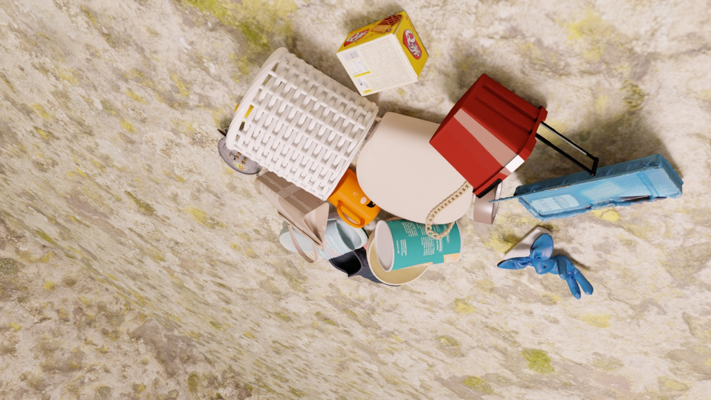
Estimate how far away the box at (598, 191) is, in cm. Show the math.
Edges: (492, 201), (673, 169)
Real span across the view ≈ 28.2 cm
Apparent span = √((673 - 492)² + (201 - 169)²) = 184 px
Focal length ≈ 510 px
Distance = focal length · real span / apparent span = 510 · 28.2 / 184 = 78.2 cm
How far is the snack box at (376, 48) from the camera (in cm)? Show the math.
Edges: (346, 71), (421, 41)
Real span across the view ≈ 12.0 cm
Apparent span = √((421 - 346)² + (71 - 41)²) = 81 px
Distance = focal length · real span / apparent span = 510 · 12.0 / 81 = 75.6 cm
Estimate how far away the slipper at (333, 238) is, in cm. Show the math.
Edges: (282, 245), (363, 229)
Real span across the view ≈ 18.8 cm
Apparent span = √((363 - 282)² + (245 - 229)²) = 83 px
Distance = focal length · real span / apparent span = 510 · 18.8 / 83 = 115.5 cm
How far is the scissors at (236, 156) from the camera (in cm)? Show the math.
Edges: (219, 141), (257, 173)
Real span across the view ≈ 11.0 cm
Apparent span = √((257 - 219)² + (173 - 141)²) = 50 px
Distance = focal length · real span / apparent span = 510 · 11.0 / 50 = 112.2 cm
